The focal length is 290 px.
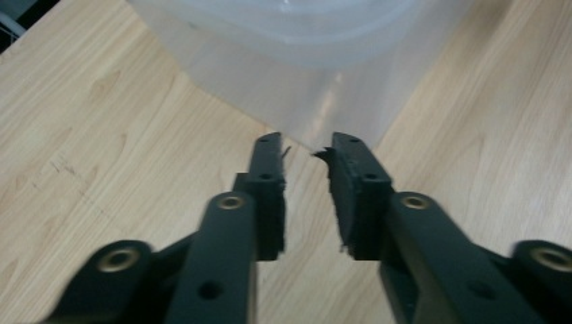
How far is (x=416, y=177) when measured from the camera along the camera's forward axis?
170 millimetres

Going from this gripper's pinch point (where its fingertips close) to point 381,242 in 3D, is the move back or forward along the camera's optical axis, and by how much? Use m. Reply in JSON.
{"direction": "back", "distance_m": 0.028}

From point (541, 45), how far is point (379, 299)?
192mm

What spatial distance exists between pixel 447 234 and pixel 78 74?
0.338m

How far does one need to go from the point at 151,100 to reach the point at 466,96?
235 millimetres

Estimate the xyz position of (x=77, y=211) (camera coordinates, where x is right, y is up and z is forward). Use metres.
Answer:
(-0.154, -0.036, 0.214)

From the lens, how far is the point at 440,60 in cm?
20.0

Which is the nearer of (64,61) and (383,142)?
(383,142)

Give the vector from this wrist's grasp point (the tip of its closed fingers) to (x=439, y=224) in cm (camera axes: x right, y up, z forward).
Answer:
(2.6, -1.3, -4.4)

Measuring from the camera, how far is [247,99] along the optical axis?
0.198 metres

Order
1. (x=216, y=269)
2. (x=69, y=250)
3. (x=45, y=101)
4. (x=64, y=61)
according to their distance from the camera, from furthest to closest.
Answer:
(x=64, y=61) → (x=45, y=101) → (x=69, y=250) → (x=216, y=269)

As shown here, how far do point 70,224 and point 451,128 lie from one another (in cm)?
26.7

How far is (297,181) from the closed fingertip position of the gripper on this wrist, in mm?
75

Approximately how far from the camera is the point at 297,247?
0.168 m

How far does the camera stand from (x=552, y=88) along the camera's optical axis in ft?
0.575

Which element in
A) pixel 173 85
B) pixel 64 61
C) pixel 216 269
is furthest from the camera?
pixel 64 61

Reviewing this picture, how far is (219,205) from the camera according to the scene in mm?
75

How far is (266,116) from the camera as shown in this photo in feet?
0.650

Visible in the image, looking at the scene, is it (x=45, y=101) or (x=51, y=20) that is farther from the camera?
(x=51, y=20)

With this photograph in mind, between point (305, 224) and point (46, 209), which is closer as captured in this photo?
point (305, 224)

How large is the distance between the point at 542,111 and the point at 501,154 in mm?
39

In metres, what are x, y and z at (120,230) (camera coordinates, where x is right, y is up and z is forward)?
(-0.113, -0.047, 0.200)

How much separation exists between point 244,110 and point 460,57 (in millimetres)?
153

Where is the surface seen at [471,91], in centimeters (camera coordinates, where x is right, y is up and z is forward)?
(11.8, 4.5, 18.5)

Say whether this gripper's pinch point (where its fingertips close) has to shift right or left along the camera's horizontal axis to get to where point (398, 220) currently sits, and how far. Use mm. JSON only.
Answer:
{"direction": "right", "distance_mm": 18}

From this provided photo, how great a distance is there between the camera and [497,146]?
16.7 centimetres

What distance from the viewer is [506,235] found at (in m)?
0.148
